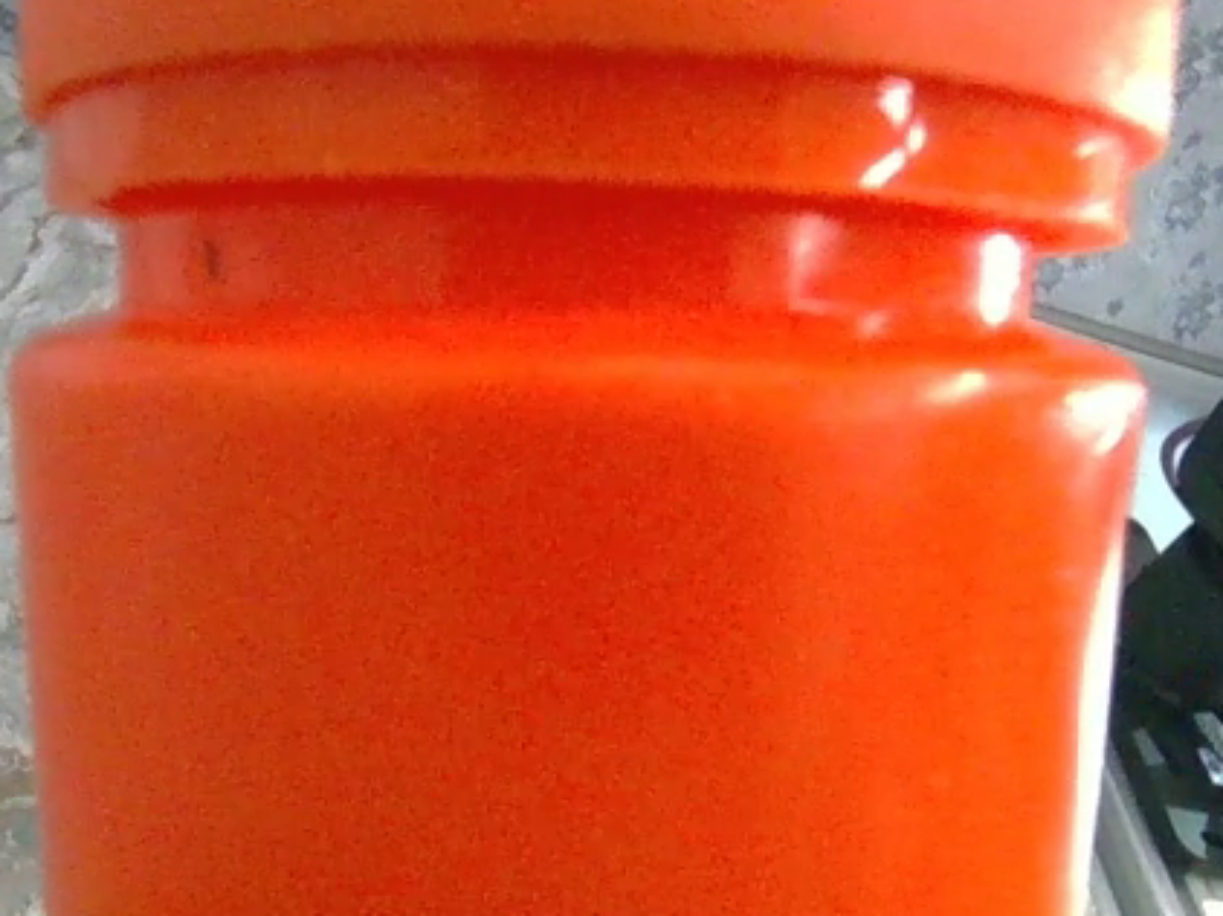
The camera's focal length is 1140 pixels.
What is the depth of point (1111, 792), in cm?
44.3
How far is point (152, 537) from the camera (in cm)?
4.9
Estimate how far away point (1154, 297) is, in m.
0.731
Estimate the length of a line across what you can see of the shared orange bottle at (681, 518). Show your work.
Real span ~ 5.2 cm
Edge pixels: (24, 518), (1120, 518)
Span in the image = 1120 - 24 = 1096 px
